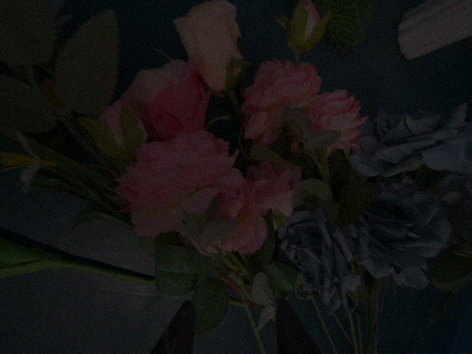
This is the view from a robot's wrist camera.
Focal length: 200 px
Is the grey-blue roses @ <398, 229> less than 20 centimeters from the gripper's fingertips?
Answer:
Yes.
